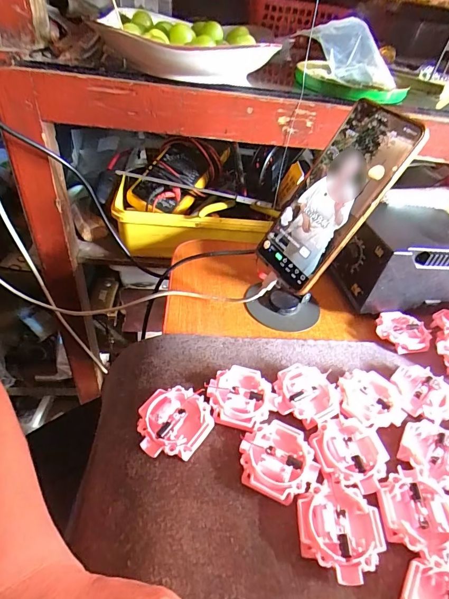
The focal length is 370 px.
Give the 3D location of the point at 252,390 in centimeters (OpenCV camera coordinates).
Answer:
(2.3, 7.4, 29.8)

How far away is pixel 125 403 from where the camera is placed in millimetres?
309

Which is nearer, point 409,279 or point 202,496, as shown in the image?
point 202,496

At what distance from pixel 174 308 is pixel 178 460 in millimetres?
164

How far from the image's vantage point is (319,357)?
1.163 ft

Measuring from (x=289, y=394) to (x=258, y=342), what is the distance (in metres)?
0.07

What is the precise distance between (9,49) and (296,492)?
0.47m

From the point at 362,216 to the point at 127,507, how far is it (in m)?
0.28

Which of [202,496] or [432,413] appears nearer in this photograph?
[202,496]

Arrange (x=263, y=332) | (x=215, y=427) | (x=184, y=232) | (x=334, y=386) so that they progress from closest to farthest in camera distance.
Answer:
(x=215, y=427), (x=334, y=386), (x=263, y=332), (x=184, y=232)

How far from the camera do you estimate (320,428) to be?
280 millimetres

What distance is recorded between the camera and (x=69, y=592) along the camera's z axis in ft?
0.56

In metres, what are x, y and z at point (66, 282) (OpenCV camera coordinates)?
(-0.228, -0.024, 0.530)

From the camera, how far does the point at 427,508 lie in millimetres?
244

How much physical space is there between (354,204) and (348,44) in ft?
0.79

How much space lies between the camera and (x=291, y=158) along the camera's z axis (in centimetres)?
51.4

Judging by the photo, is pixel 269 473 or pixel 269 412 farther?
pixel 269 412

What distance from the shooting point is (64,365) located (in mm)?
897

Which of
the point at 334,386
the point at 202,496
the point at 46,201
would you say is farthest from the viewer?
the point at 46,201

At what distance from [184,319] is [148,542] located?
199 mm

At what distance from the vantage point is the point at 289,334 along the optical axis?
1.230 feet

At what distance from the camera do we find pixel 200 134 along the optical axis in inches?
16.05

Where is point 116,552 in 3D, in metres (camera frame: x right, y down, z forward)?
(-0.065, 0.153, 0.222)
